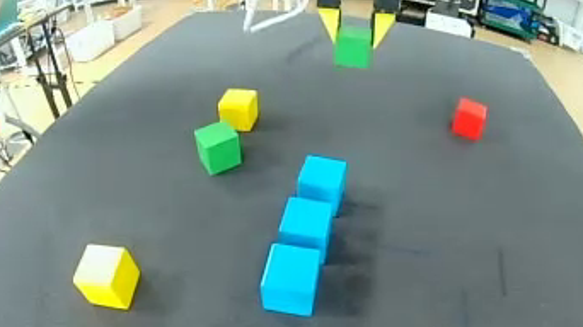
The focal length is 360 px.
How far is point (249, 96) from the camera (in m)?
0.329
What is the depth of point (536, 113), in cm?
40.1
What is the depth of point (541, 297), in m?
0.221
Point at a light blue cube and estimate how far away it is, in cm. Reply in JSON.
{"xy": [288, 283], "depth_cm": 19.6}
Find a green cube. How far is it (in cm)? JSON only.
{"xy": [217, 138], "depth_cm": 28.2}
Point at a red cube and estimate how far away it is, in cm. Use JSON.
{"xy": [471, 116], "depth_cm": 33.0}
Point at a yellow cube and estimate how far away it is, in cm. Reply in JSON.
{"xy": [106, 275], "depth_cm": 19.1}
